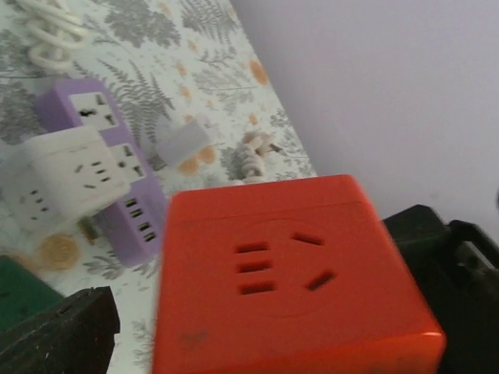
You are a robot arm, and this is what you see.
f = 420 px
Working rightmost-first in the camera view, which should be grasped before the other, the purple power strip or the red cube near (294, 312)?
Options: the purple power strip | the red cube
the red cube
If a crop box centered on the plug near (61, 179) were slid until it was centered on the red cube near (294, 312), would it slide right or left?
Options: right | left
right
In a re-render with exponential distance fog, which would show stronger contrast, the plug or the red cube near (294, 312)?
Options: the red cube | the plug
the red cube
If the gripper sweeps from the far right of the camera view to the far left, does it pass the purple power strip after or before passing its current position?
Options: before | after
after
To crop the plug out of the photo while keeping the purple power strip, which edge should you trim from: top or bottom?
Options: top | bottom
bottom
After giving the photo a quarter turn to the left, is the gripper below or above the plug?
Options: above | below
above
